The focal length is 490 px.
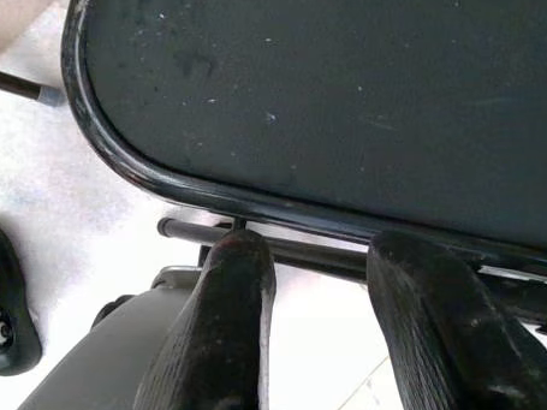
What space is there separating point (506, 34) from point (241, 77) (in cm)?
11.9

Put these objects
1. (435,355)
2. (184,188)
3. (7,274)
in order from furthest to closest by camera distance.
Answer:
(7,274) > (184,188) > (435,355)

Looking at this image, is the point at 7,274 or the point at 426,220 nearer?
the point at 426,220

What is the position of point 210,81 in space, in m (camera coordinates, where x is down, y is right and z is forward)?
(-0.054, -0.027, 0.212)

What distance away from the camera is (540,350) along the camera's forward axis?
63mm

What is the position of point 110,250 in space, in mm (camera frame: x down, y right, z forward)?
(60, -214, 630)

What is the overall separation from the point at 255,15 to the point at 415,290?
17.1 cm

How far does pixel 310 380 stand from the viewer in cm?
64.6

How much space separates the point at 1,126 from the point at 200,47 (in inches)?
20.86

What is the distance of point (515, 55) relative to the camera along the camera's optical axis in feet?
0.705

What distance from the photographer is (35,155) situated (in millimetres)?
631

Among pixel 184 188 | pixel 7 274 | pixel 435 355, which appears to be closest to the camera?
pixel 435 355

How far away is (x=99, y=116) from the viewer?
0.688ft

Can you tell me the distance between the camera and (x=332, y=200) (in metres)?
0.212

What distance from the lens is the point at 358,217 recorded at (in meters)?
0.211

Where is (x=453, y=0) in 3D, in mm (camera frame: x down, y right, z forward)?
(-90, 79, 215)

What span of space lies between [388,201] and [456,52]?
0.072m

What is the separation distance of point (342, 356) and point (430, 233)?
477mm

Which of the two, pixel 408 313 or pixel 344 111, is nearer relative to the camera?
pixel 408 313

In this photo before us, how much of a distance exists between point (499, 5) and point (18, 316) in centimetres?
62.7

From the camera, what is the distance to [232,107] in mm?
212

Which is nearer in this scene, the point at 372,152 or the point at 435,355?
the point at 435,355

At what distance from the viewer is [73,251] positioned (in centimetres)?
62.8
